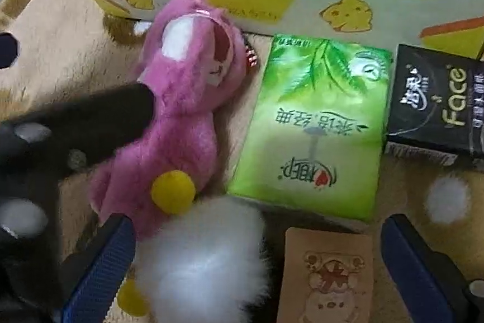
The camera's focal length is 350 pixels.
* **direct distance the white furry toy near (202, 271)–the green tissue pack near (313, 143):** 6cm
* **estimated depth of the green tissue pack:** 12cm
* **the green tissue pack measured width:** 5cm
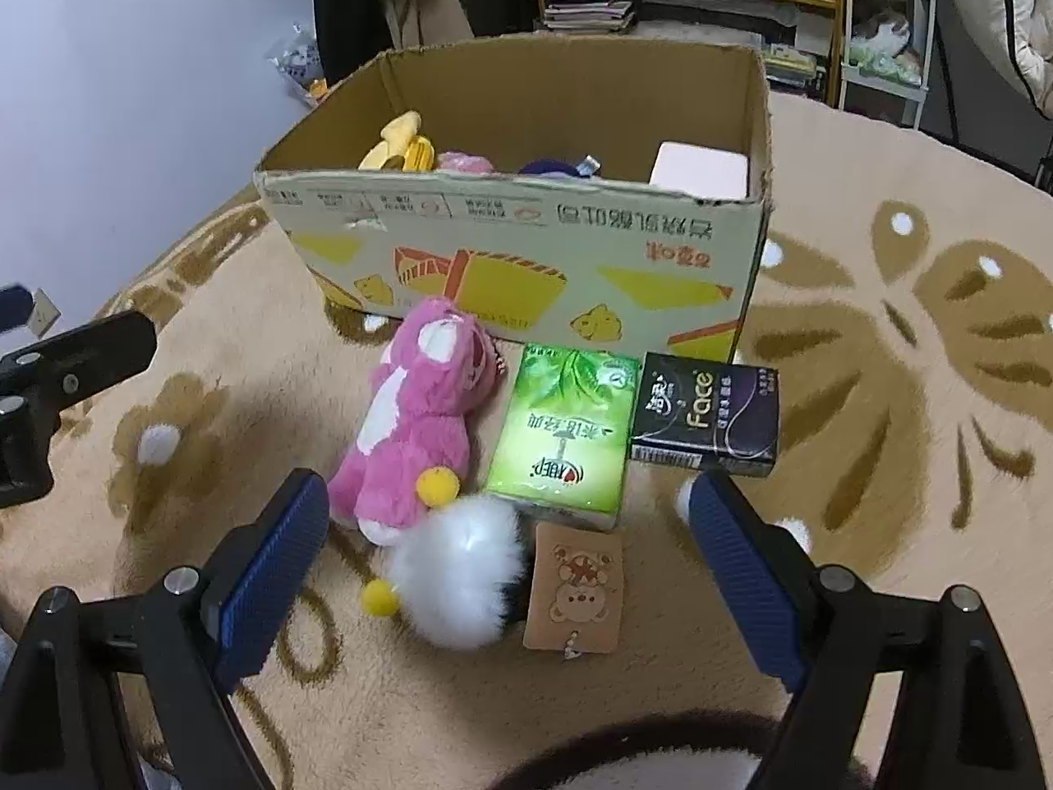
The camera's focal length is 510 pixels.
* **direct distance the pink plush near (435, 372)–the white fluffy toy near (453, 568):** 8cm
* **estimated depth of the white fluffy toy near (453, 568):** 16cm
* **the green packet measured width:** 5cm
